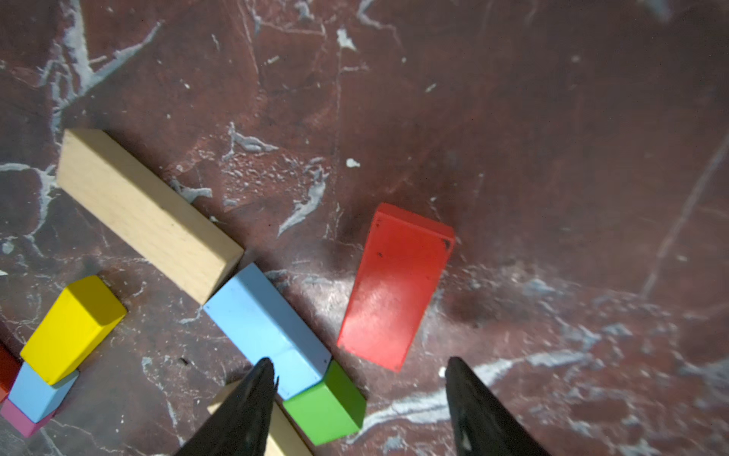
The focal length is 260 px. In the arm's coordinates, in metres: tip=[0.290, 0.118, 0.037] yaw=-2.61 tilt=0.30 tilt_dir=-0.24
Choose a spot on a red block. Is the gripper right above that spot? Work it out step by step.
Red block: pixel (395, 288)
Going straight down, the gripper lands at: (367, 343)
Gap right in the picture ≈ 0.011 m
Gap up in the picture ≈ 0.026 m
Picture right, in the arm's axes = (cos(yaw), sin(yaw)) = (cos(-2.61), sin(-2.61)) = (-0.862, -0.507)
Picture up, in the arm's axes = (-sin(yaw), cos(yaw)) = (0.507, -0.862)
Move = gap right × picture right + gap up × picture up = 0.011 × (-0.862, -0.507) + 0.026 × (0.507, -0.862) = (0.004, -0.028) m
New position = tip + move = (0.290, 0.118) + (0.004, -0.028) = (0.294, 0.090) m
Length of the move = √(0.004² + (-0.028)²) = 0.028 m
Lined up (within 0.02 m)? 0.028 ≥ 0.02, so no
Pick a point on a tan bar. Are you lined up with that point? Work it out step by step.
Tan bar: pixel (145, 213)
Going straight down, the gripper lands at: (367, 343)
Gap right in the picture ≈ -0.102 m
Gap up in the picture ≈ 0.047 m
Picture right, in the arm's axes = (cos(yaw), sin(yaw)) = (cos(-2.61), sin(-2.61)) = (-0.862, -0.507)
Picture up, in the arm's axes = (-sin(yaw), cos(yaw)) = (0.507, -0.862)
Move = gap right × picture right + gap up × picture up = -0.102 × (-0.862, -0.507) + 0.047 × (0.507, -0.862) = (0.112, 0.011) m
New position = tip + move = (0.290, 0.118) + (0.112, 0.011) = (0.402, 0.129) m
Length of the move = √(0.112² + 0.011²) = 0.113 m
Lined up (within 0.02 m)? 0.113 ≥ 0.02, so no
